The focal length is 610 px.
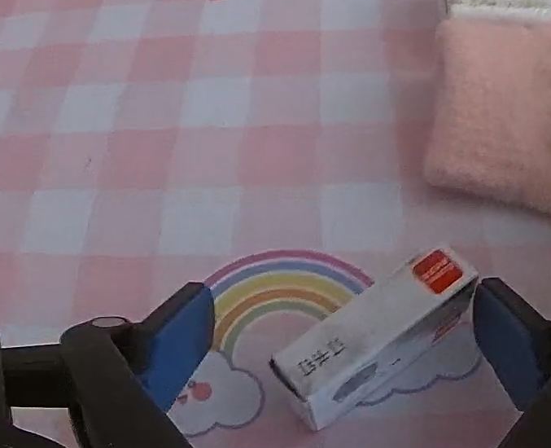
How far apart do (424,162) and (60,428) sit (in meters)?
0.14

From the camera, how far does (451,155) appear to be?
184mm

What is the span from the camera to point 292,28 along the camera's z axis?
0.807ft

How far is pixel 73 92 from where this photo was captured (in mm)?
237

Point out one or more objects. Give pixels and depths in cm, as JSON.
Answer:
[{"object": "small box", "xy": [376, 337], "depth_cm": 14.1}, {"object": "bench", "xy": [102, 89], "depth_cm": 23.7}]

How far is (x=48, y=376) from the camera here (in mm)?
94

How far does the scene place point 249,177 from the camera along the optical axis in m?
0.21

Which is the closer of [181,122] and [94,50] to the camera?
[181,122]

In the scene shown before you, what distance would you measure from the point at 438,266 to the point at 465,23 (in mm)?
97

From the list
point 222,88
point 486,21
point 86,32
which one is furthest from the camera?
point 86,32

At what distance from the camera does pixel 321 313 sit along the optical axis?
179mm

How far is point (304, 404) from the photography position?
0.460 feet

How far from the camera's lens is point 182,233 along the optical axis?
198 millimetres

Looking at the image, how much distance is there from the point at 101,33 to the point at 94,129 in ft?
0.19

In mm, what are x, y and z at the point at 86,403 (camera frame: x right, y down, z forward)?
(-27, 26, 81)

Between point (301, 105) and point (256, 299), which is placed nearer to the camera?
point (256, 299)

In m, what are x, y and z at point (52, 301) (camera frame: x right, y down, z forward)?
(-0.073, 0.027, 0.188)

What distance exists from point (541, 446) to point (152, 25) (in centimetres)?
23.8
